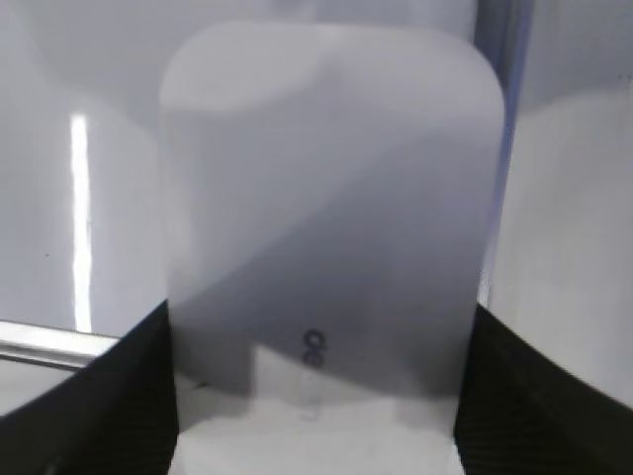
The segment joining the white oblong plastic eraser at (326,208) and point (390,238) has a length of 1.3 cm.
Between point (4,46) and point (73,448), the more distant from the lens is point (4,46).
A string stretched from point (4,46) to point (133,131) would measure 6.8 cm.
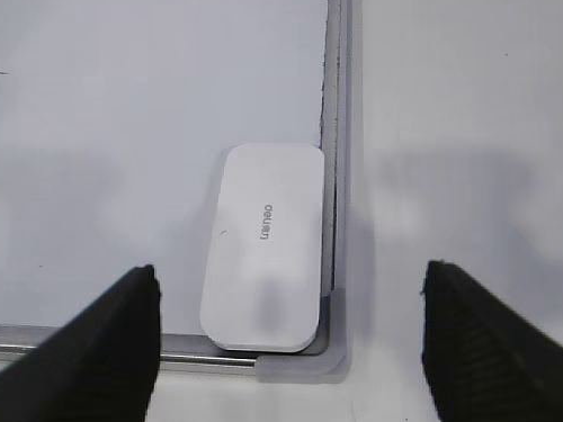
The segment joining point (497,245) and the white eraser at (264,249) has a length of 14.1 cm.
Between point (349,21) and point (191,365), the more distant from the lens is point (349,21).
A string stretched from point (191,365) to point (189,304) would measure 3.7 cm.
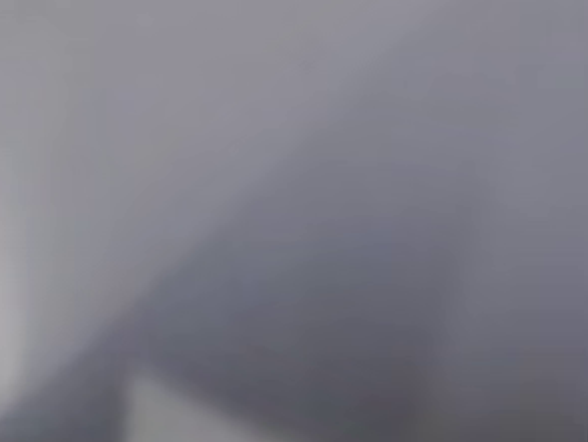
The segment joining point (209,358) and the eraser at (283,336) has a length of 0.7 cm.
A string stretched from point (504,101) to point (512,394) would measure 2.7 cm.
